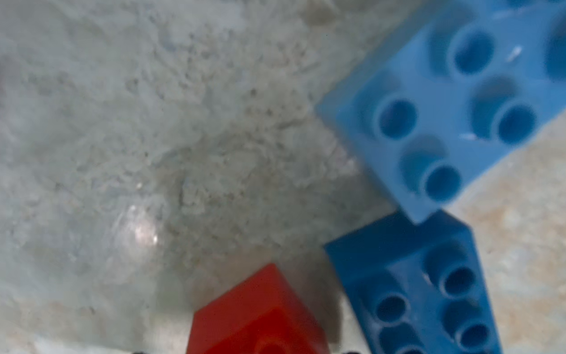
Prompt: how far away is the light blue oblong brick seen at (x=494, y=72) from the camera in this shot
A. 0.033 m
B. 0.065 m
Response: B

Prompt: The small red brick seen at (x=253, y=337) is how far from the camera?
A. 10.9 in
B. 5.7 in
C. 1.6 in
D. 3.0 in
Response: D

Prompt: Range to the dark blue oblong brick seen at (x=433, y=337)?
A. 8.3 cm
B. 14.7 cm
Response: A

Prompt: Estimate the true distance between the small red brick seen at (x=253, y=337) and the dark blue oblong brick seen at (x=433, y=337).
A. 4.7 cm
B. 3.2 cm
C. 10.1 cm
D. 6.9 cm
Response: A

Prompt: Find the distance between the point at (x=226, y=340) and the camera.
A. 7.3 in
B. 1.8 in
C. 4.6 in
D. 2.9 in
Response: D

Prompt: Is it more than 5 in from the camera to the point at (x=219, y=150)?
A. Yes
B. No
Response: B

